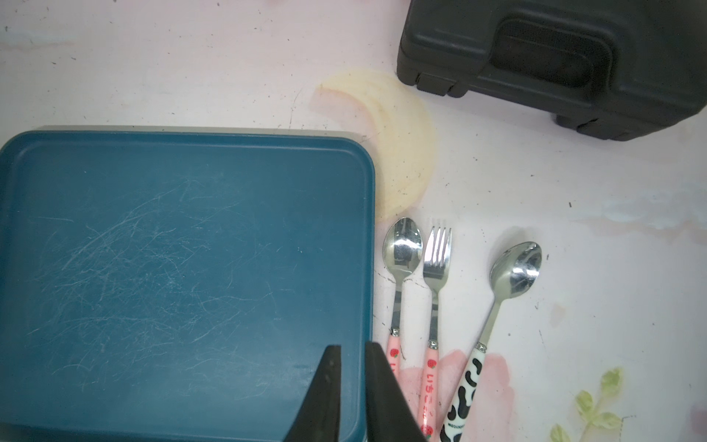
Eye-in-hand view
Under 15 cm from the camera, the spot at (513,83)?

No.

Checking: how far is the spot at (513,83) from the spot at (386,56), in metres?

0.125 m.

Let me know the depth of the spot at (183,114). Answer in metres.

0.261 m.

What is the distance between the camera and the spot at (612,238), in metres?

0.236 m.

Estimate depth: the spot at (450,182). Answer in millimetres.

246 mm.

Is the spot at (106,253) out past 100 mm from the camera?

Yes.

